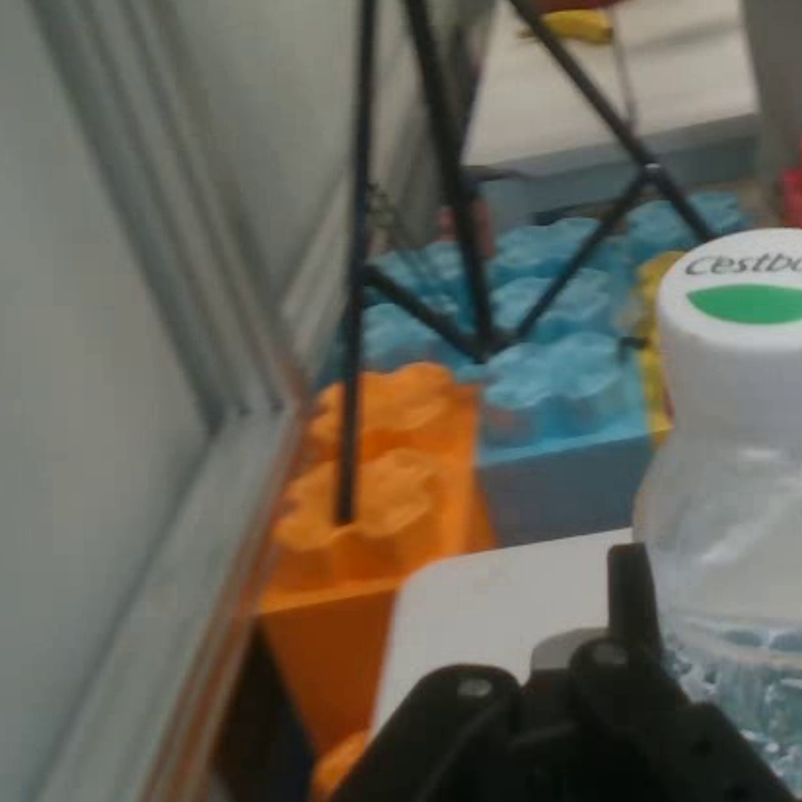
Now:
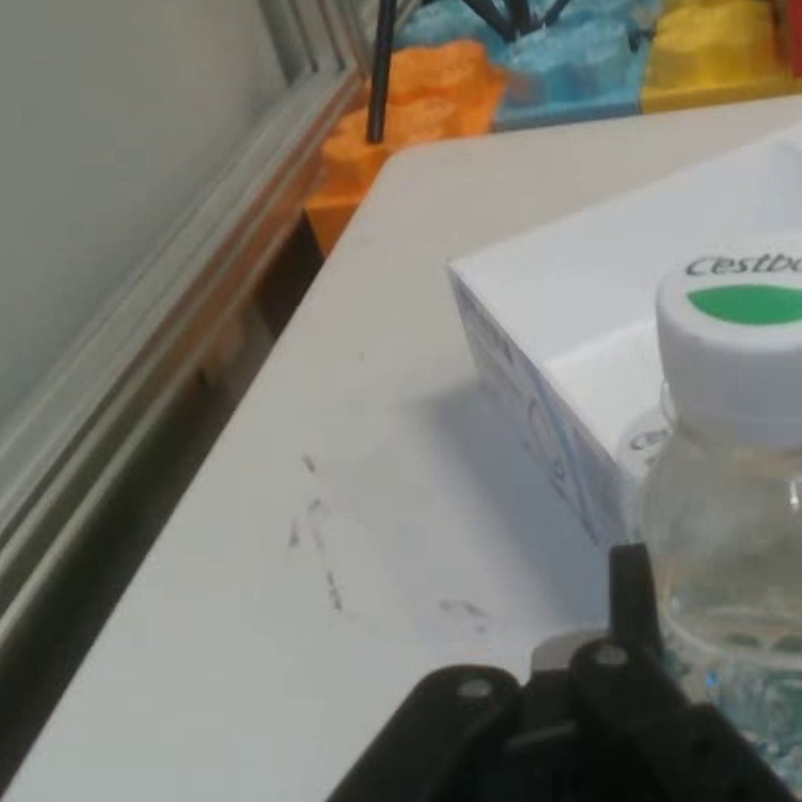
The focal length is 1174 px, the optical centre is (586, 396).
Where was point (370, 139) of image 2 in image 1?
[340, 520]
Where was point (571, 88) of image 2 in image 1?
[564, 421]
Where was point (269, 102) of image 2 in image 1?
[194, 466]
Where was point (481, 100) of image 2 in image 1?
[453, 437]
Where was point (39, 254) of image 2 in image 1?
out of view
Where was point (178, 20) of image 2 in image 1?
[85, 396]
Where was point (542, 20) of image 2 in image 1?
[512, 335]
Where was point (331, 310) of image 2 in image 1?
out of view
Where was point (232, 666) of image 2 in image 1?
out of view
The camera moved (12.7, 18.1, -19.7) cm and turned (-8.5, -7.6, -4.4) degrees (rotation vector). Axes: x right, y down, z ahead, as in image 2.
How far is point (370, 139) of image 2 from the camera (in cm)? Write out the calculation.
Same point in image 1: (340, 520)
Lens distortion: small
Corrected for the turn = (340, 520) rotated by (8.5, 7.6, 4.4) degrees = (498, 332)
Shift in y = 332 - 139 = 193 px
Pixels from centre = 332 - 396 = -64 px
Depth = (focal length * move down - pixels from centre * move ahead) / shift = (1174 * 18.1 - (-64) * (-19.7)) / 193 = (21249.4 - 1260.8) / 193 = 19988.6 / 193 = 103.6 cm
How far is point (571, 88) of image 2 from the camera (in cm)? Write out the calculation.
Same point in image 1: (564, 421)
Lens distortion: small
Corrected for the turn = (564, 421) rotated by (8.5, 7.6, 4.4) degrees = (726, 250)
Shift in y = 250 - 88 = 162 px
Pixels from centre = 250 - 396 = -146 px
Depth = (focal length * move down - pixels from centre * move ahead) / shift = (1174 * 18.1 - (-146) * (-19.7)) / 162 = (21249.4 - 2876.2) / 162 = 18373.2 / 162 = 113.4 cm
